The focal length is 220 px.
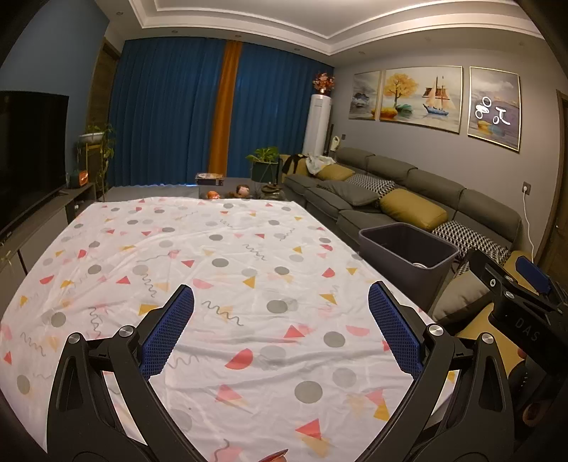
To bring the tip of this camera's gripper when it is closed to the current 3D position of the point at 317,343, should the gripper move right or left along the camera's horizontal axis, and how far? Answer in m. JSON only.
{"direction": "right", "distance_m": 0.049}

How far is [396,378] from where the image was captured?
0.674 feet

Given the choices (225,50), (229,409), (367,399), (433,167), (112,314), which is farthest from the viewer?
(225,50)

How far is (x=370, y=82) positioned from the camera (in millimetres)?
2473

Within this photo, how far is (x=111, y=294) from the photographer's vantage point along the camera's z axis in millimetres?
257

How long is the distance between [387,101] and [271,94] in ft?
5.978

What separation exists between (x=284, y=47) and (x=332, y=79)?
0.993 meters

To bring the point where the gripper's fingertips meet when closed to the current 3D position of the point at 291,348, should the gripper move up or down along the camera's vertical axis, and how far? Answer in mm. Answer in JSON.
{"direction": "down", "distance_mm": 124}

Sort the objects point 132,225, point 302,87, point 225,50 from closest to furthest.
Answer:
point 132,225 → point 225,50 → point 302,87

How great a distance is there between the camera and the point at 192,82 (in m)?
2.537

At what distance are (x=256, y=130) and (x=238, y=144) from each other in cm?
36.4

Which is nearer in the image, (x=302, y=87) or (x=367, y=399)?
(x=367, y=399)

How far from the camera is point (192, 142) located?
115.41 inches

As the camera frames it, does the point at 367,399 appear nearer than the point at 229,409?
No

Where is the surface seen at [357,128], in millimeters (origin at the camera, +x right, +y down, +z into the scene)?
(1140, -1469, 2877)

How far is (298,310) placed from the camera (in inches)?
12.64

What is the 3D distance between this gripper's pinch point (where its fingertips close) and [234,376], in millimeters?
161

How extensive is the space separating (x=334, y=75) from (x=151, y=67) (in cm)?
313.5

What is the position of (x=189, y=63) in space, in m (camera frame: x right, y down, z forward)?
(-1.398, -2.478, 2.379)

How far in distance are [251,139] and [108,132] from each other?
2.176 metres

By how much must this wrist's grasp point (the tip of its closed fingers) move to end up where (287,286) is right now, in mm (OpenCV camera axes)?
(11, 70, 245)

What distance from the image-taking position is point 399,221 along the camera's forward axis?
1.735 m

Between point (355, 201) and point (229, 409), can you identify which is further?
point (355, 201)

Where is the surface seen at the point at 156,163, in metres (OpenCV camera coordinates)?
(-1.914, -0.973, 2.826)

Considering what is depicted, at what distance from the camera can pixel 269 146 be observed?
3.395 metres

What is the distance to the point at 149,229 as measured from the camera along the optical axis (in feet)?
1.539

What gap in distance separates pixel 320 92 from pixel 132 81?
3.096 metres
